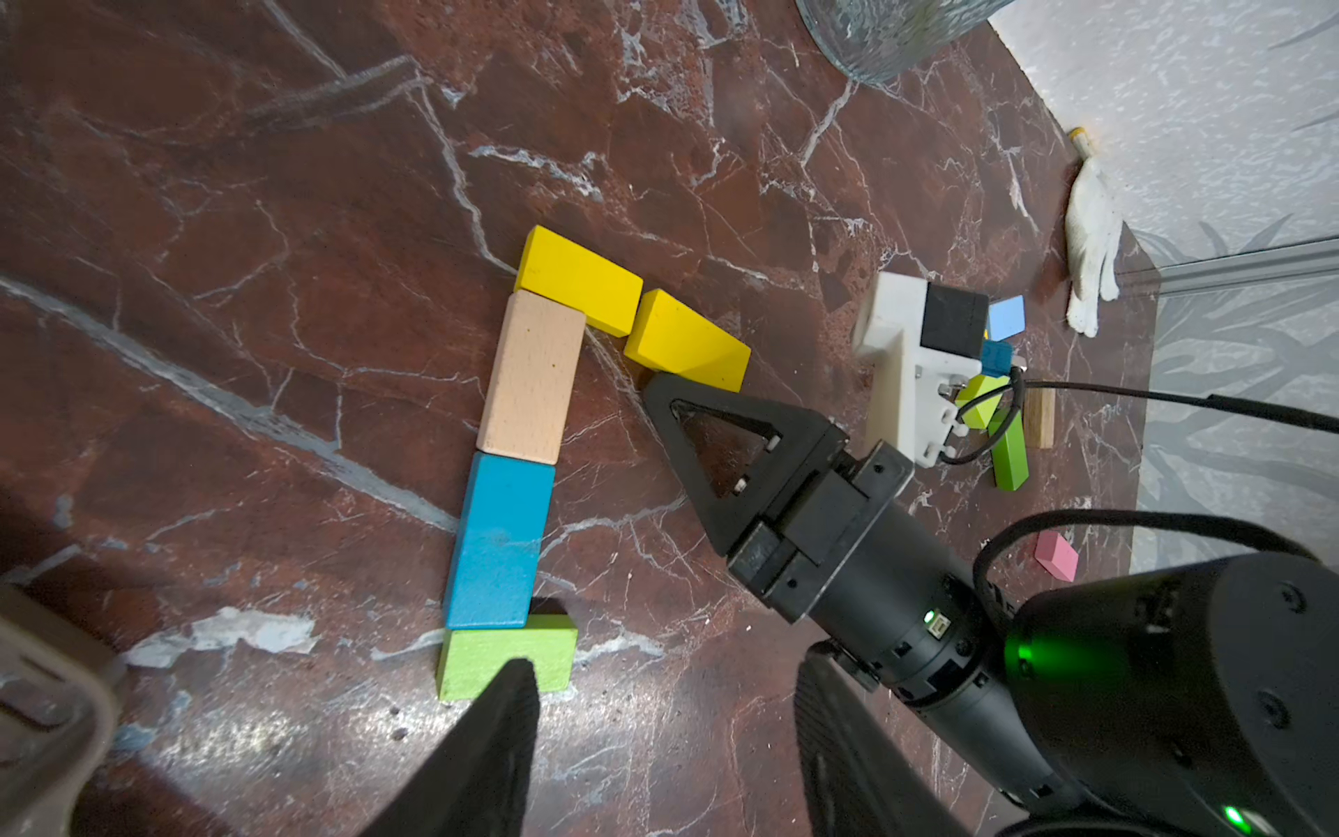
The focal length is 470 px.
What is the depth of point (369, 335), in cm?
16.6
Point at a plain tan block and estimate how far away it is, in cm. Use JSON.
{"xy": [532, 378], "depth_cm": 18.2}
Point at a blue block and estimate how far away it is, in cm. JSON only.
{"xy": [499, 538], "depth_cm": 17.7}
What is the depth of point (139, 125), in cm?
13.5
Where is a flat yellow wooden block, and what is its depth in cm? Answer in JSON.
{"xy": [685, 337], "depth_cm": 21.9}
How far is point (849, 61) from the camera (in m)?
0.284
